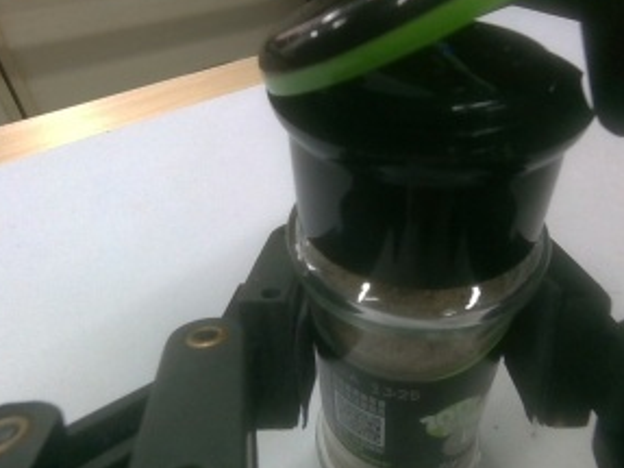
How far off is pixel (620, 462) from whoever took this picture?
About 57 mm

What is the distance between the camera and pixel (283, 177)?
About 234 mm

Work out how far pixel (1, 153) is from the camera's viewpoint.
About 311 mm

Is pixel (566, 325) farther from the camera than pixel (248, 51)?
Nope

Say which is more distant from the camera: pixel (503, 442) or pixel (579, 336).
Pixel (503, 442)

